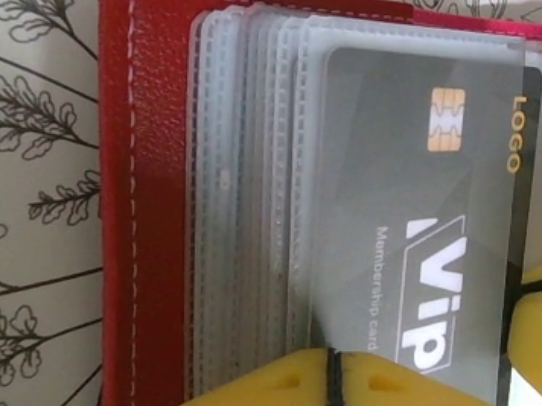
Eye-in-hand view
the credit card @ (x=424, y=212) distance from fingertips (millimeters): 32
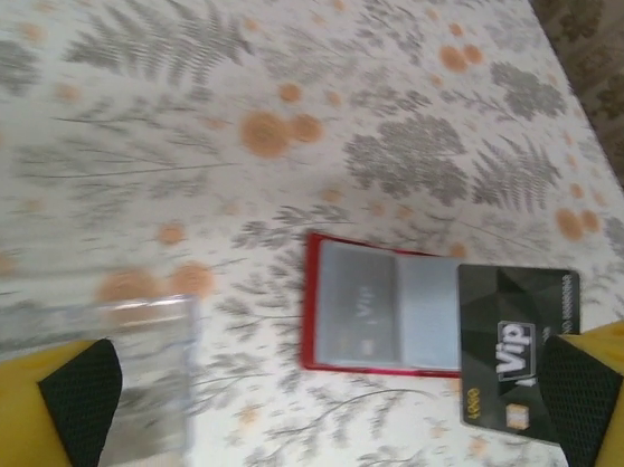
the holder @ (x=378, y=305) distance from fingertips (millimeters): 263
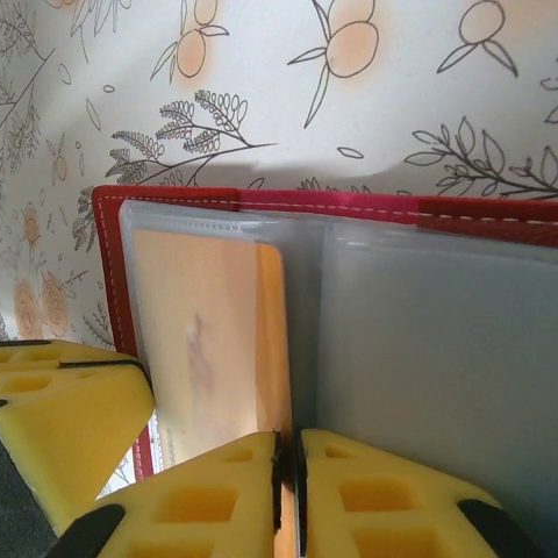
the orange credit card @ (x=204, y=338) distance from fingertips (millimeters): 31
